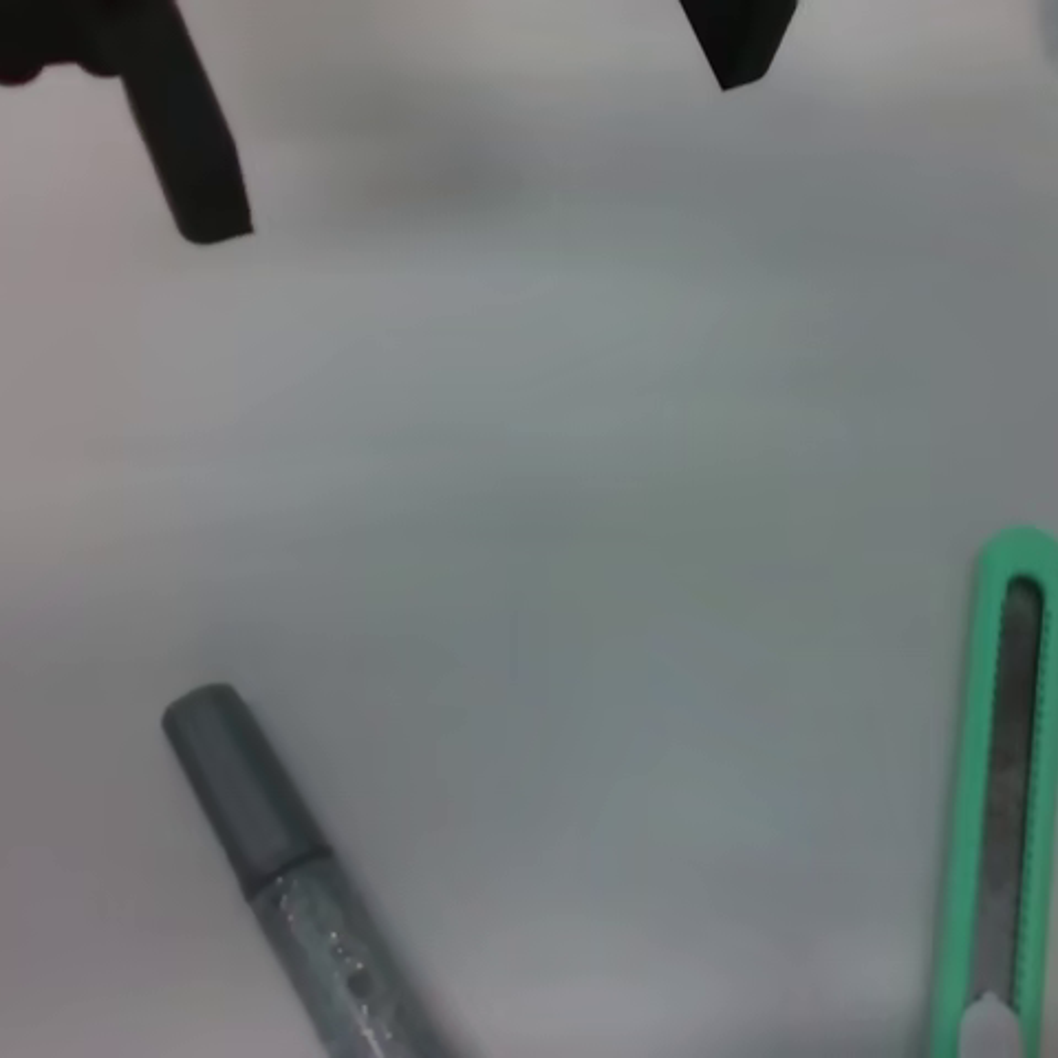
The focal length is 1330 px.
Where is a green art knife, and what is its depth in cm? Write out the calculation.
Location: (988, 990)
Endpoints: (954, 790), (1057, 797)
Apparent size = √((1057 - 954)² + (797 - 790)²) = 103 px
True size ≈ 1.6 cm
Distance = focal length × true size / apparent size = 1330 × 1.6 / 103 = 20.7 cm
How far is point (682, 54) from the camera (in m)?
0.274
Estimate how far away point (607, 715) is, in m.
0.216
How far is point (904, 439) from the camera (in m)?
0.238
